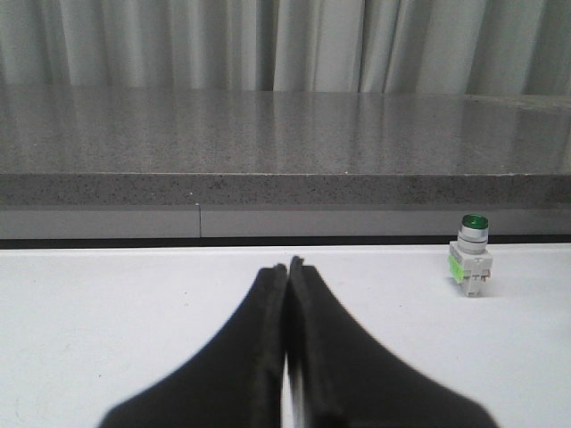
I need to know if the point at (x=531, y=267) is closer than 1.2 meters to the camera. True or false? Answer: true
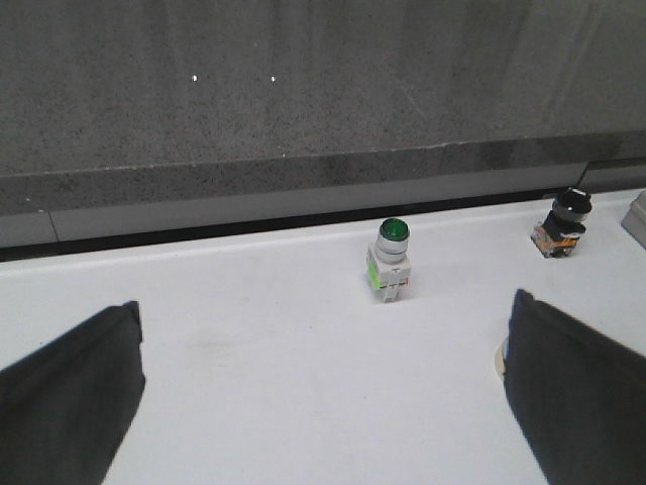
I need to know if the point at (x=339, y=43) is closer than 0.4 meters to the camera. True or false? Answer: false
